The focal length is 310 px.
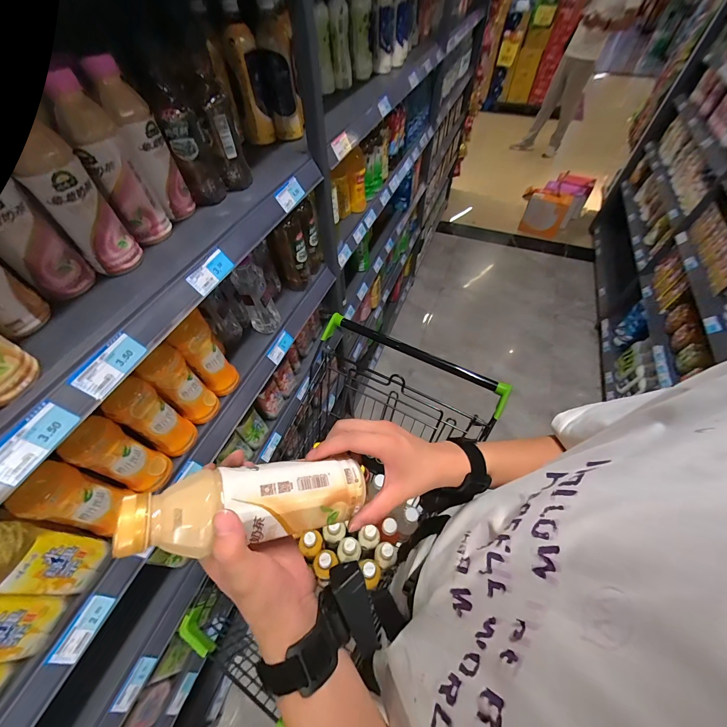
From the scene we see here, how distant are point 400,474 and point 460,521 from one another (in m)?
0.11

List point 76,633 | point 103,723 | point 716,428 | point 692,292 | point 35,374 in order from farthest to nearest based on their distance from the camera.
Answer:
point 692,292 → point 103,723 → point 76,633 → point 35,374 → point 716,428

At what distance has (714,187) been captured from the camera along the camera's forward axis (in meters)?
1.64

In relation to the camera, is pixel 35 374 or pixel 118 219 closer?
pixel 35 374

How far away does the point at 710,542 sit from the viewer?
158 mm

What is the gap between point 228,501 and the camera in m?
0.24

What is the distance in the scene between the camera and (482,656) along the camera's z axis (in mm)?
216

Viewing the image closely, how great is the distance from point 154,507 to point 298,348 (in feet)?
2.49

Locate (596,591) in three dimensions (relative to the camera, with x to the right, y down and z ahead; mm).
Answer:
(139, 136, 185)

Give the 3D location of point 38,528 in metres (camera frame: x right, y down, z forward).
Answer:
(-0.400, 0.203, 0.384)

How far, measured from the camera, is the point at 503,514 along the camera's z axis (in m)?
0.32

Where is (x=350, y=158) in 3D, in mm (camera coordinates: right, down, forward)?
(-40, -611, 930)

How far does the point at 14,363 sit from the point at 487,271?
2.66 metres

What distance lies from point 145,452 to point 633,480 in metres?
0.60

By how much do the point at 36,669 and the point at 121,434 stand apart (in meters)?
0.31

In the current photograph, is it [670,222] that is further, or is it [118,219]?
[670,222]

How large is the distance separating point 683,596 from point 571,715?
0.08 m

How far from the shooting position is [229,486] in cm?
24.5

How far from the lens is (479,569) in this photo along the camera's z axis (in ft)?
0.86

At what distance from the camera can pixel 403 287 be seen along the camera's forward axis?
7.690 ft

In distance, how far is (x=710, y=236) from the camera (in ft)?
5.14

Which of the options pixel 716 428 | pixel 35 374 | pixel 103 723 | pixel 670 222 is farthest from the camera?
pixel 670 222
